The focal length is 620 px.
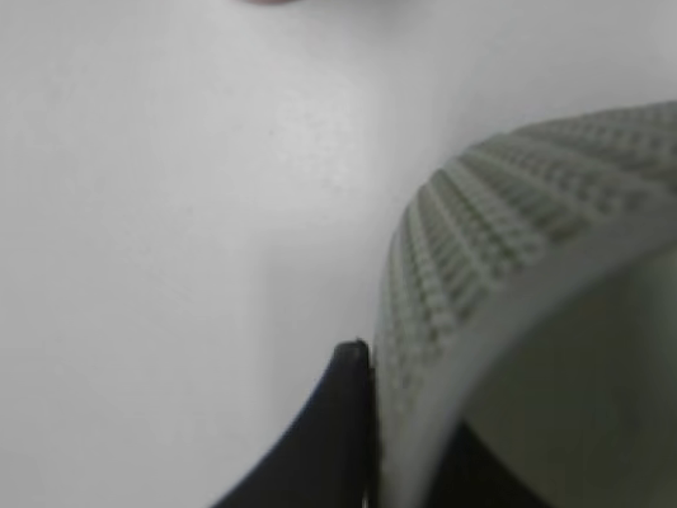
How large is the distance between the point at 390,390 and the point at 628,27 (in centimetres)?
13.7

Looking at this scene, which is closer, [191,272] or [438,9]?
[438,9]

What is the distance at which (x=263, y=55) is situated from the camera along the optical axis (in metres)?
0.191

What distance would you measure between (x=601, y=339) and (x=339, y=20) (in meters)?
0.123

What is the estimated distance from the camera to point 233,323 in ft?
0.686

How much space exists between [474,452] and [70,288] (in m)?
0.172

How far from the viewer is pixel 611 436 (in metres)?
0.190

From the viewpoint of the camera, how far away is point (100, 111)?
0.662 feet

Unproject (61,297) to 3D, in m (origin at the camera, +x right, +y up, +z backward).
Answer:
(-0.093, -0.015, -0.216)

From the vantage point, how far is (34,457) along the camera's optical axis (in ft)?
0.753

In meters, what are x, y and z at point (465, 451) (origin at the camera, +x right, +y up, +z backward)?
(0.017, -0.026, -0.082)

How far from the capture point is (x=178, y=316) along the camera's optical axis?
0.212 m

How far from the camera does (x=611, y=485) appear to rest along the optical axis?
0.192 m

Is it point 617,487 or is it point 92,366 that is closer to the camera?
point 617,487

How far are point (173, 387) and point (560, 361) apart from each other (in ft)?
0.416

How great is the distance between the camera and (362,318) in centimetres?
20.2
